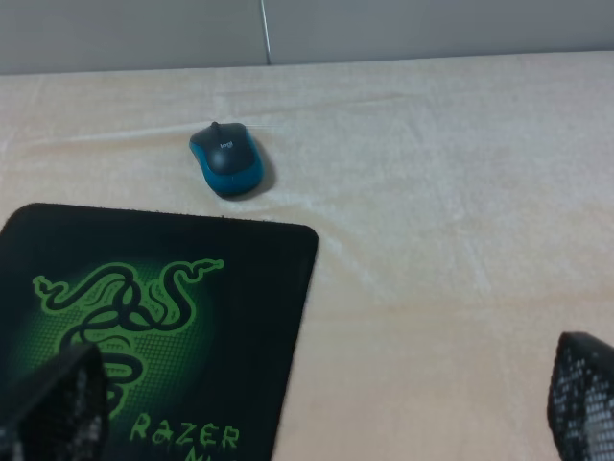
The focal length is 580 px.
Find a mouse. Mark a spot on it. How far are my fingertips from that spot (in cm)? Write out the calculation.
Where the fingertips would meet: at (327, 383), depth ~ 12.0 cm
Mouse: at (224, 149), depth ~ 51.1 cm
Forward = object depth - fingertip depth = 51.1 - 12.0 = 39.1 cm
Right of the fingertips ~ -7.6 cm
Down from the fingertips ~ -10.6 cm
Total distance = sqrt(forward**2 + right**2 + down**2) = sqrt(39.1**2 + (-7.6)**2 + (-10.6)**2) = 41.2 cm
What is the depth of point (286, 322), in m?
0.43
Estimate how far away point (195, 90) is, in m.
0.64
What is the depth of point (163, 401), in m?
0.39
